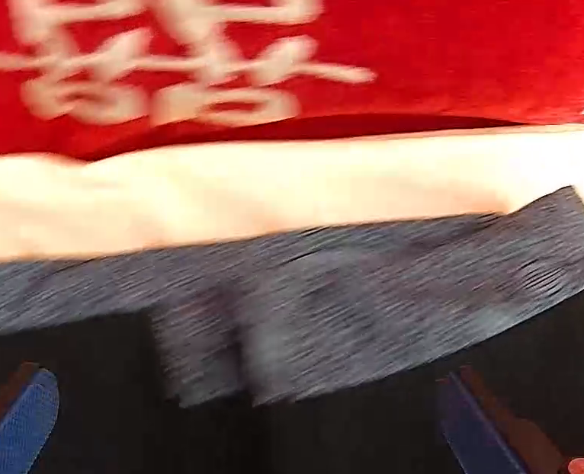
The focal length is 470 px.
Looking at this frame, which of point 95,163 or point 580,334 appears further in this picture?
point 95,163

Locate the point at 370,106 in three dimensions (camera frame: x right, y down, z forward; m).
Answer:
(0.047, -0.076, 0.265)

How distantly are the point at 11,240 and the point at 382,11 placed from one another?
241 millimetres

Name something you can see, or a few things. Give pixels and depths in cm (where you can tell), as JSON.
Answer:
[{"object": "dark pants", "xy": [165, 446]}, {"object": "cream cloth", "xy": [88, 202], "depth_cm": 25.7}]

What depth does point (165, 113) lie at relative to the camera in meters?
0.250

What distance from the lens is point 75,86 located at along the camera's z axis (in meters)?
0.228

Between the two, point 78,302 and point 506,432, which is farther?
point 78,302

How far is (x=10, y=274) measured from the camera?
8.37 inches

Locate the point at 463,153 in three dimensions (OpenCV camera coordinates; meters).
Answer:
(0.116, -0.055, 0.297)

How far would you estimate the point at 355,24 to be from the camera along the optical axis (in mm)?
217

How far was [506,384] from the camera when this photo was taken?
18.1cm

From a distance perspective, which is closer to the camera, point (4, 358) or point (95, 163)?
point (4, 358)

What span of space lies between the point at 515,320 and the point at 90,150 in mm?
251

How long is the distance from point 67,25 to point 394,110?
0.190m

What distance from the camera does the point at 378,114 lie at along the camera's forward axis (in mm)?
274

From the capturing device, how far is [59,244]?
0.246m

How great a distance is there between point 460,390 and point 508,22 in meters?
0.216

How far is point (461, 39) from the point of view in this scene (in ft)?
0.761
